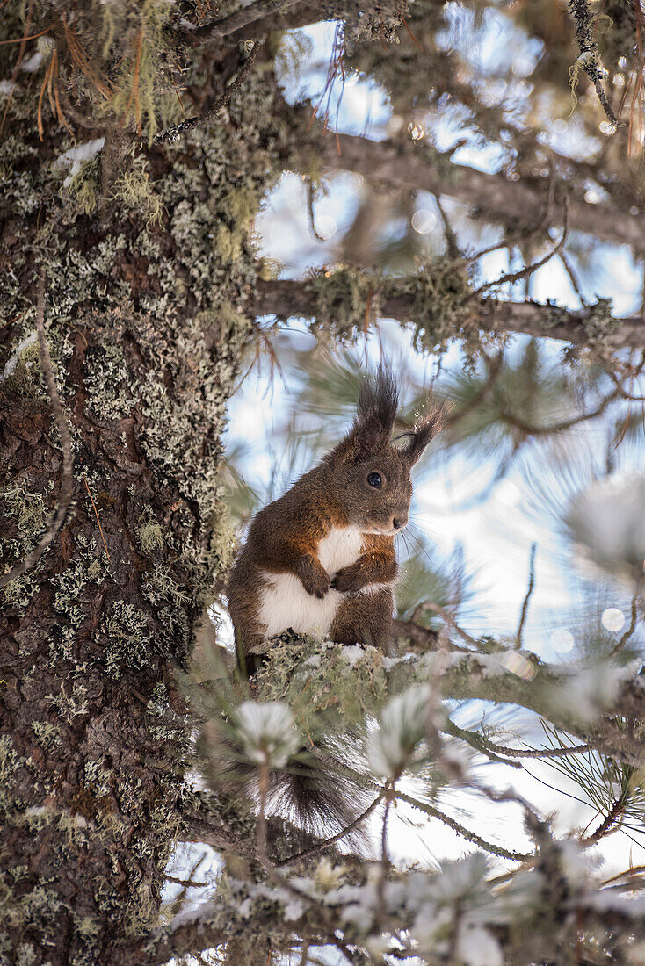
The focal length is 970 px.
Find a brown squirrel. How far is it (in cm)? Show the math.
Position in the image: (332, 537)
Endpoints: (253, 670), (395, 384)
Size in pixels = √((395 - 253)² + (670 - 384)²) = 319 px
Actual size ≈ 21.0 cm
Depth = focal length · actual size / size in pixels = 970 · 21.0 / 319 = 63.9 cm
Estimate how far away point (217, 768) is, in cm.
54.9
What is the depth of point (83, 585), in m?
0.54
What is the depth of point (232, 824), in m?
0.55
